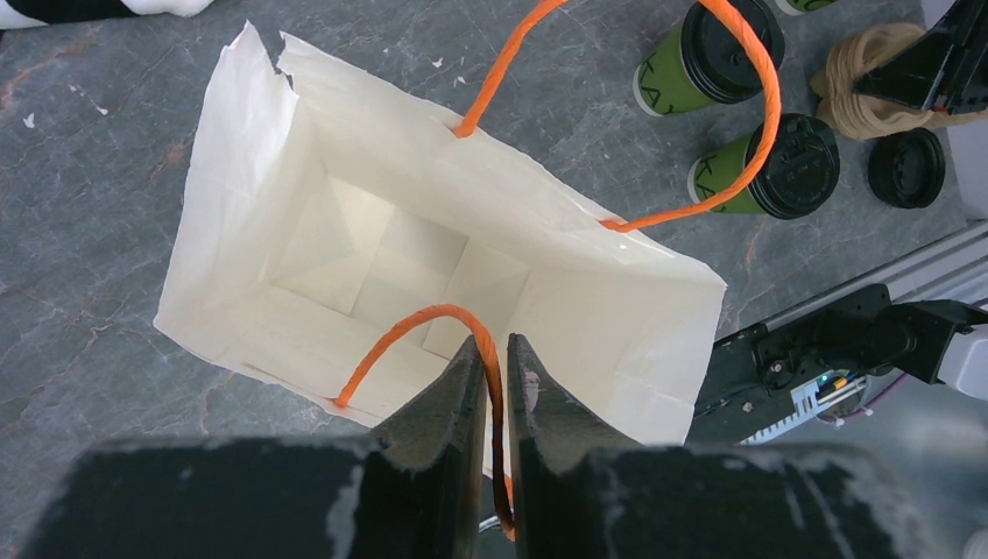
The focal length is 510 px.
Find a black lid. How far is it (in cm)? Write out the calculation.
Location: (907, 163)
Edges: (868, 168), (945, 168)
Apparent size = 945 - 868 = 77 px
Real size ~ 9.2 cm
Depth = focal length * real size / apparent size = 510 * 9.2 / 77 = 60.9 cm
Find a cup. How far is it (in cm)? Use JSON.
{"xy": [694, 75], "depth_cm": 40.6}
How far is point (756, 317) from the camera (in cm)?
56.1
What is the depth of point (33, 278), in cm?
37.9
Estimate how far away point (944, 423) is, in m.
0.645
